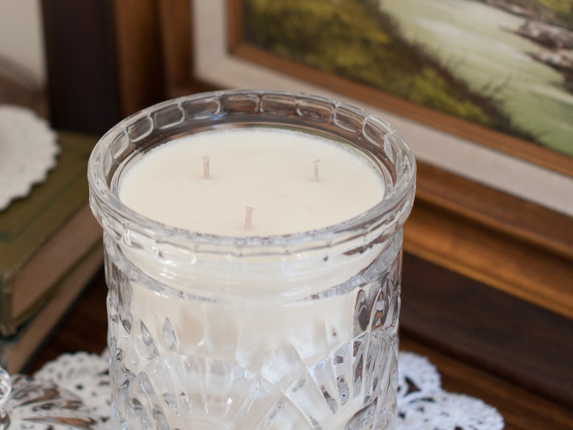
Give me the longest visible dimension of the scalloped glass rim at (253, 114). 10.8 cm, roughly.
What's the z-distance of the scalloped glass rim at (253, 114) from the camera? The camera is 66.8 cm from the scalloped glass rim at (253, 114).
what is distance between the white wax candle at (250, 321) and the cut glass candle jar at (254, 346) ~1.0 cm
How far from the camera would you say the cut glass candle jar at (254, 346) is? Estimated at 58.8 cm.
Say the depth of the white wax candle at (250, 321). Somewhere near 58.4 cm.
